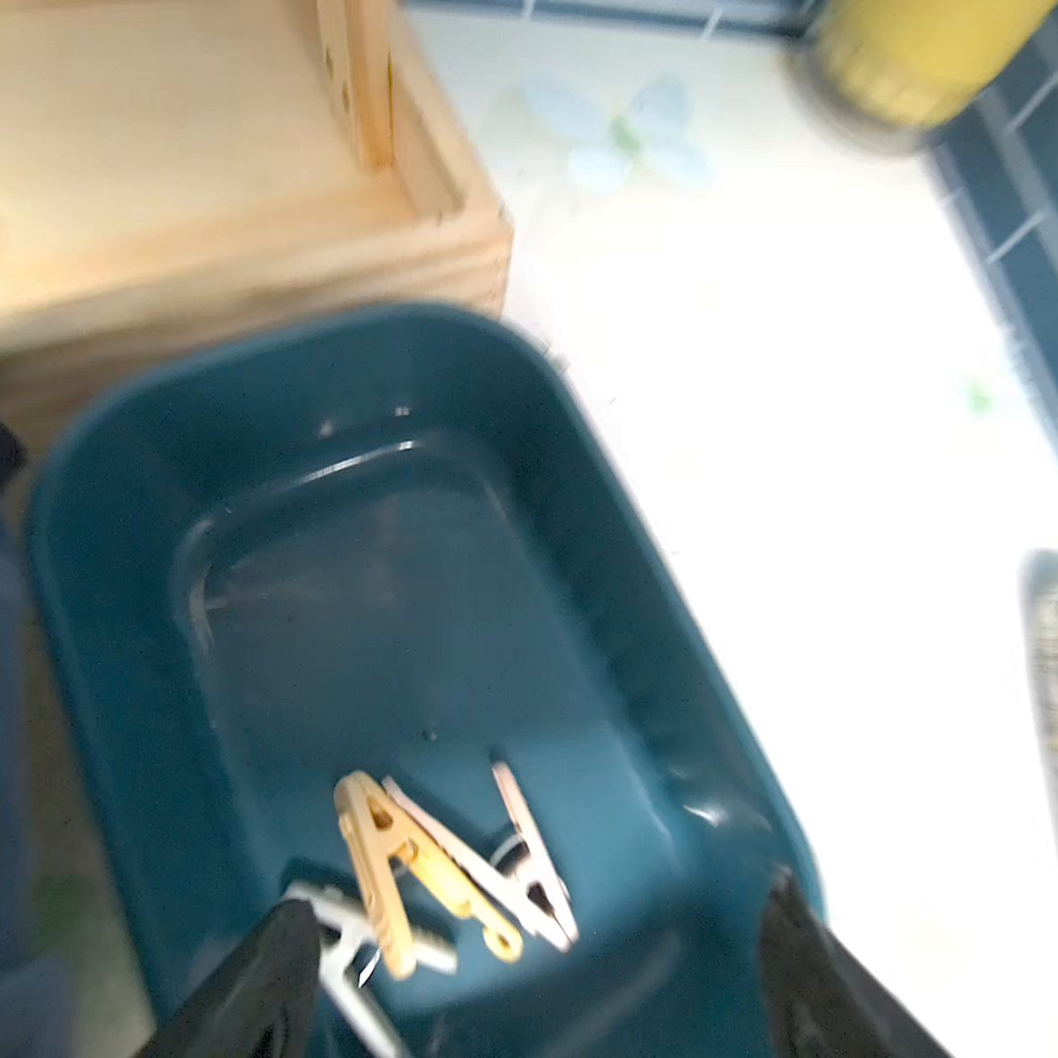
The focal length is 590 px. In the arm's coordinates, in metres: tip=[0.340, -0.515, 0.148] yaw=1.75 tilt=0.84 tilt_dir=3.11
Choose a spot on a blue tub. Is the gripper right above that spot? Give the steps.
Blue tub: at (351, 570)
Going straight down, the gripper lands at: (456, 844)
Gap right in the picture ~ -0.044 m
Gap up in the picture ~ 0.092 m
Picture right, in the arm's axes = (cos(yaw), sin(yaw)) = (cos(1.75), sin(1.75)) = (-0.178, 0.984)
Picture up, in the arm's axes = (-sin(yaw), cos(yaw)) = (-0.984, -0.178)
Move = gap right * picture right + gap up * picture up = -0.044 * (-0.178, 0.984) + 0.092 * (-0.984, -0.178) = (-0.083, -0.060) m
Goal = tip + move = (0.340, -0.515) + (-0.083, -0.060) = (0.257, -0.575) m
Distance to move = sqrt((-0.083)**2 + (-0.060)**2) = 0.102 m
Lined up (within 0.02 m)? 0.102 >= 0.02, so no
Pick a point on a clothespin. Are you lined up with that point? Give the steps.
Clothespin: at (380, 831)
Going straight down, the gripper lands at: (456, 844)
Gap right in the picture ~ -0.026 m
Gap up in the picture ~ 0.005 m
Picture right, in the arm's axes = (cos(yaw), sin(yaw)) = (cos(1.75), sin(1.75)) = (-0.178, 0.984)
Picture up, in the arm's axes = (-sin(yaw), cos(yaw)) = (-0.984, -0.178)
Move = gap right * picture right + gap up * picture up = -0.026 * (-0.178, 0.984) + 0.005 * (-0.984, -0.178) = (0.000, -0.026) m
Goal = tip + move = (0.340, -0.515) + (0.000, -0.026) = (0.340, -0.541) m
Distance to move = sqrt(0.000**2 + (-0.026)**2) = 0.026 m
Lined up (within 0.02 m)? 0.026 >= 0.02, so no
